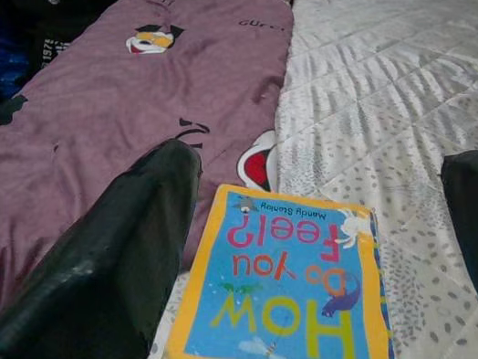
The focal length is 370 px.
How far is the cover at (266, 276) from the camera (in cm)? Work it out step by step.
Actual size ~ 16.6 cm
Edges: (190, 276), (379, 276)
Apparent size = 379 - 190 = 189 px
Distance = focal length * actual size / apparent size = 370 * 16.6 / 189 = 32.5 cm
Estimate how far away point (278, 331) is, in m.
0.28
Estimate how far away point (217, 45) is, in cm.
69.1
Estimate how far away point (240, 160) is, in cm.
42.7
